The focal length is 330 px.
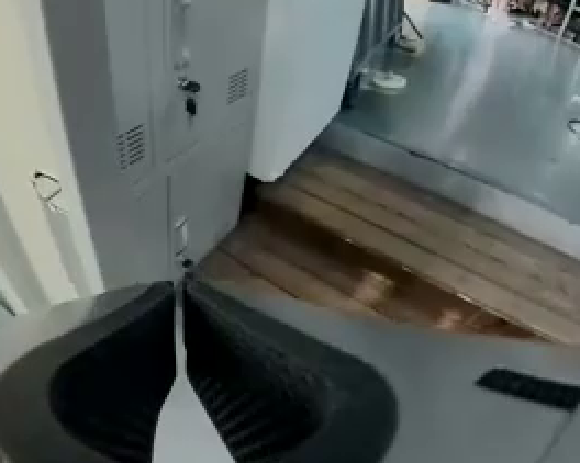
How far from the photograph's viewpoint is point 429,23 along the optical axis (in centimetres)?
241.5

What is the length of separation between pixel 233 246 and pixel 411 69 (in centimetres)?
128.6

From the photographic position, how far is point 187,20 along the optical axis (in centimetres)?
38.3

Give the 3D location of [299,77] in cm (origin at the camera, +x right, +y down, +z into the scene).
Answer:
(3.7, -33.3, 70.0)

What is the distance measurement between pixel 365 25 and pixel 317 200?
0.701 meters

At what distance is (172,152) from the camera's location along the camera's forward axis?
1.712ft

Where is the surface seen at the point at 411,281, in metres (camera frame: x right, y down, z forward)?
(0.312, 0.135, 0.917)

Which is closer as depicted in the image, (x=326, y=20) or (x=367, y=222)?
(x=326, y=20)

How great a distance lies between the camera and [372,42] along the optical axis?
50.33 inches

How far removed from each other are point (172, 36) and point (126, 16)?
9.3 centimetres

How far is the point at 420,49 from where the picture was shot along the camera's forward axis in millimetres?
1813

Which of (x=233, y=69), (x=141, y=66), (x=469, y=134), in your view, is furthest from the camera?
(x=469, y=134)

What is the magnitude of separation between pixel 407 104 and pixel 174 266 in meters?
1.069

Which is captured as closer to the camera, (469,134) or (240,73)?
(240,73)

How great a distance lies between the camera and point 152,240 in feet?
2.031

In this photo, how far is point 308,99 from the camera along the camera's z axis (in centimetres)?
81.9

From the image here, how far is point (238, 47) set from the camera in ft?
1.745

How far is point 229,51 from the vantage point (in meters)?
0.514

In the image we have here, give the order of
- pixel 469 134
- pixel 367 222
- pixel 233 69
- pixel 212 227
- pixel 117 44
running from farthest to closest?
pixel 469 134
pixel 367 222
pixel 212 227
pixel 233 69
pixel 117 44

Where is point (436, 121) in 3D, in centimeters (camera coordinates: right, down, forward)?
(56.4, -37.5, 123.8)

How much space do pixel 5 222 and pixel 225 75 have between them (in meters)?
0.477

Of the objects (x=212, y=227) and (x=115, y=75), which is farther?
(x=212, y=227)

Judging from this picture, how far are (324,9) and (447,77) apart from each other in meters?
1.206
